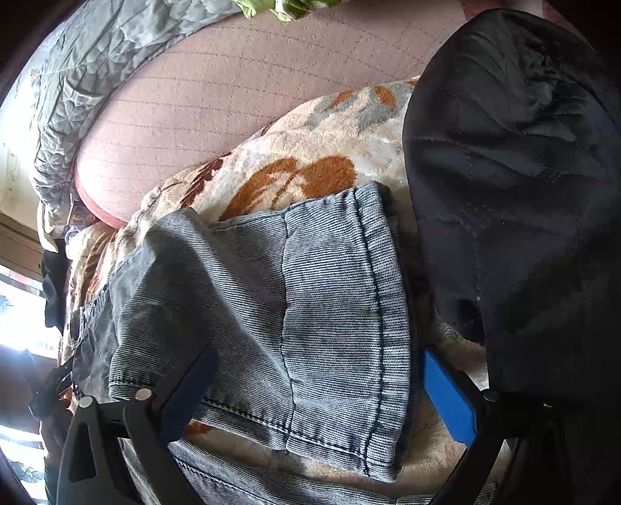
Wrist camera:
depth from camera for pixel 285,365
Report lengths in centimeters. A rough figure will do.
Estimated at 12 cm.
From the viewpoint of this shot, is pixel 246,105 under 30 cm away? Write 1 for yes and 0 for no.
1
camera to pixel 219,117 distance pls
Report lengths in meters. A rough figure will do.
About 0.22 m.
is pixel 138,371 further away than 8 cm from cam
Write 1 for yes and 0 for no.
1
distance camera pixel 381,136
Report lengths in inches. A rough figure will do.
Approximately 6 in.
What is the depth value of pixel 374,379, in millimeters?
99 mm from the camera.
